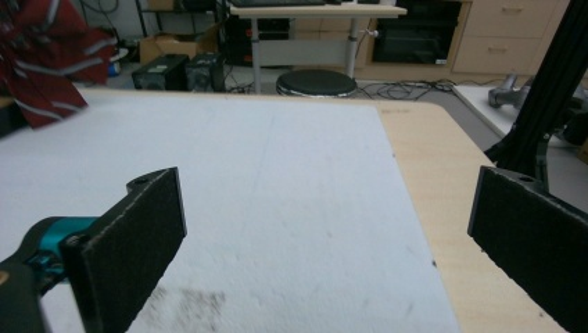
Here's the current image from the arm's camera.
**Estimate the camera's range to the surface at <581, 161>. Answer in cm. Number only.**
157.3

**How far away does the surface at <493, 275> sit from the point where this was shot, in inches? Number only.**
7.8

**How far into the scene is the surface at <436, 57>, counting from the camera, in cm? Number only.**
255.7

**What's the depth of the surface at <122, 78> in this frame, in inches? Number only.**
100.4

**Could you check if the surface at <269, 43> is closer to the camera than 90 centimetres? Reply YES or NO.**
NO

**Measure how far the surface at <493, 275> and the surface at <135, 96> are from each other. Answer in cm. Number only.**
44.3

